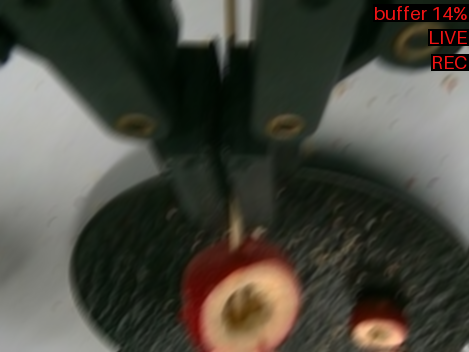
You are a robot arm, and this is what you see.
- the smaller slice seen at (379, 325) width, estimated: 0.03 meters
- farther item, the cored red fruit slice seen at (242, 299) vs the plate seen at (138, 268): the plate
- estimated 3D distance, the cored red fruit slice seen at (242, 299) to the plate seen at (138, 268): 0.14 meters
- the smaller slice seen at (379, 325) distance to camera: 0.21 meters
